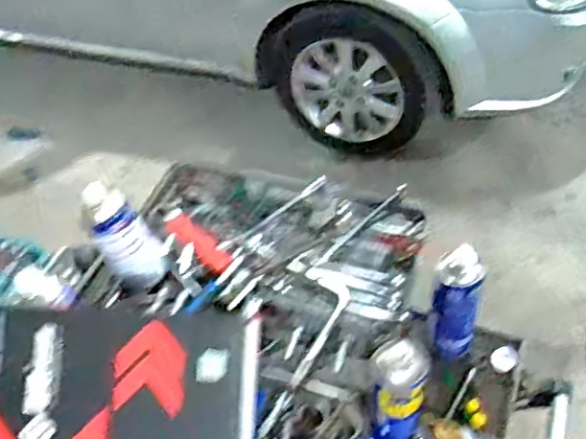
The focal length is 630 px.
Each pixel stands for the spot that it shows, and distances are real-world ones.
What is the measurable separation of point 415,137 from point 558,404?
5.223 ft

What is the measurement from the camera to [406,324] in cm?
89.2

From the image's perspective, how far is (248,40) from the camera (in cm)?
242.3

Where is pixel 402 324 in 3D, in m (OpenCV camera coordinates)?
(0.160, 0.153, 0.889)

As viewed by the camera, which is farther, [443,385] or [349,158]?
[349,158]

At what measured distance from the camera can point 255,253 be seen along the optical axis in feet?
3.213

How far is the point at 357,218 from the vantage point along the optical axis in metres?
1.050

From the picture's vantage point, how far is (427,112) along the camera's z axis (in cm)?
224.4

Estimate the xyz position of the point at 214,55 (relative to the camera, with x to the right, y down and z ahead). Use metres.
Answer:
(-0.302, -0.647, 2.597)

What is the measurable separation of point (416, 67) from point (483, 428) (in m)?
1.598

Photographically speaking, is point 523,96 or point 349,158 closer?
point 523,96

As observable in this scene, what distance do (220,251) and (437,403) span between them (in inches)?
15.86

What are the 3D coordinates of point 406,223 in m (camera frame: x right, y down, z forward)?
(0.188, 0.009, 1.017)

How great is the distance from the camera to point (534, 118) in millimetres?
2027

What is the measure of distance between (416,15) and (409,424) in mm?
1572

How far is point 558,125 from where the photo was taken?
202.4 centimetres

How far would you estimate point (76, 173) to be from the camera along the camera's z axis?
2.512 metres

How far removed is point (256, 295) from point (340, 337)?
14.1 centimetres

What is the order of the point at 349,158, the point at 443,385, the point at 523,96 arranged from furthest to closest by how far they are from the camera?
the point at 349,158 > the point at 523,96 > the point at 443,385

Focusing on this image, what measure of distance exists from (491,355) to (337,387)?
0.245 meters

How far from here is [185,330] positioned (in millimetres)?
918

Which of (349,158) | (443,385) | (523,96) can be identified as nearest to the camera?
(443,385)
